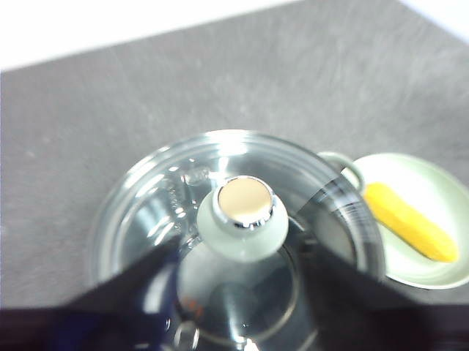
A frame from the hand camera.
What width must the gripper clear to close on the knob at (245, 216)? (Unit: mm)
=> 62 mm.
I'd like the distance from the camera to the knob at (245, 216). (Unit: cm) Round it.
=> 23 cm.
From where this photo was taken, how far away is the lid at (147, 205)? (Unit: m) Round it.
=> 0.32 m.
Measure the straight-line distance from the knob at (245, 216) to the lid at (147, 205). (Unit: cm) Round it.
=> 13 cm.
